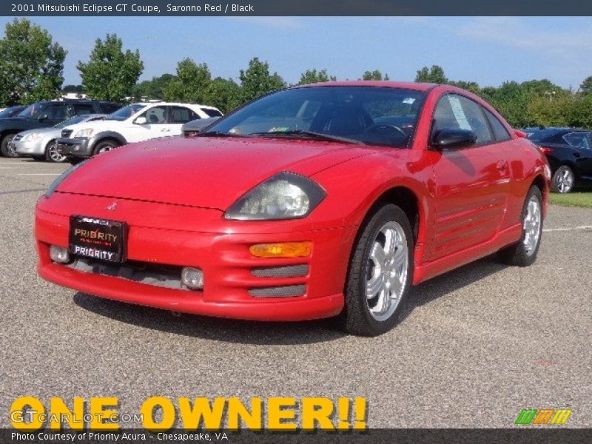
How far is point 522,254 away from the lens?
20.5ft

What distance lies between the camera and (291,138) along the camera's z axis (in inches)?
179

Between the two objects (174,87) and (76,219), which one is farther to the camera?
(174,87)

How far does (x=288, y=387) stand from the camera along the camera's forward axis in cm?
325

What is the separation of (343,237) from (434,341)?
0.79m

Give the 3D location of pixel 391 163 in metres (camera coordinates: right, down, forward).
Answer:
(0.50, -0.31, 4.14)

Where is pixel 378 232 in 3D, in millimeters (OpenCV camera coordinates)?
(423, 55, 4016)

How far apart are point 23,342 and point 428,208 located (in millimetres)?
2265

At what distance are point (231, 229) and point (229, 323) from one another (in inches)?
31.3

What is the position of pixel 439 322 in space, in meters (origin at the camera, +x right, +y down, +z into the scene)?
(0.81, 0.57, 4.43)

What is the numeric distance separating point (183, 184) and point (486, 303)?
2.22 m

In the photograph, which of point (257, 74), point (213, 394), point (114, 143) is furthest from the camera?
point (257, 74)

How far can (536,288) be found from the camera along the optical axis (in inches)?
219

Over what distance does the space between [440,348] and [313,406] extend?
1.08 meters

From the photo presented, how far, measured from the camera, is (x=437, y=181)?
4523mm

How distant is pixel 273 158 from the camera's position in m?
3.97

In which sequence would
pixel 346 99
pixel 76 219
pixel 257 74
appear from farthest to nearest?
pixel 257 74
pixel 346 99
pixel 76 219

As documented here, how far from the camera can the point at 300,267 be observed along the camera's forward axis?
361 cm

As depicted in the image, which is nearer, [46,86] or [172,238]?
[172,238]

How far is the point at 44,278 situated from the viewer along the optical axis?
4.03 metres

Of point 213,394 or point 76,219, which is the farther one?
point 76,219

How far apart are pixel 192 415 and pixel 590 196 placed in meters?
13.6

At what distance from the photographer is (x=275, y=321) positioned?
4.18 meters
